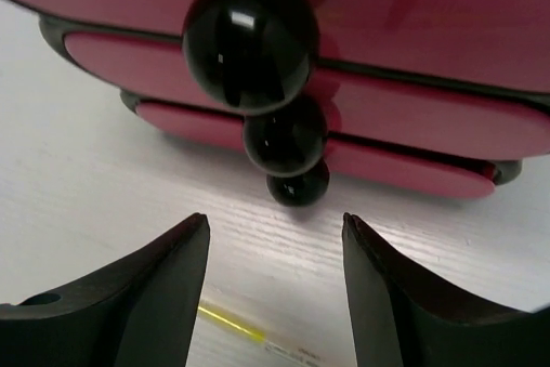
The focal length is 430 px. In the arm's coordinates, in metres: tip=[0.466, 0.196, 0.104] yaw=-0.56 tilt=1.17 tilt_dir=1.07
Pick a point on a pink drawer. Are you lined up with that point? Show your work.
Pink drawer: pixel (526, 9)
Where the gripper would land, going straight down: (300, 251)
Offset right in the image ≈ 0.062 m
Offset up in the image ≈ 0.032 m
Image right, in the arm's axes = (cos(yaw), sin(yaw)) = (cos(-0.56), sin(-0.56)) = (0.847, -0.531)
Image up, in the arm's axes = (-sin(yaw), cos(yaw)) = (0.531, 0.847)
Move = offset right × image right + offset up × image up = 0.062 × (0.847, -0.531) + 0.032 × (0.531, 0.847) = (0.070, -0.006) m
New position = tip + move = (0.466, 0.196) + (0.070, -0.006) = (0.536, 0.190) m
Length of the move = √(0.070² + (-0.006)²) = 0.070 m
Lined up (within 0.02 m)? 0.070 ≥ 0.02, so no
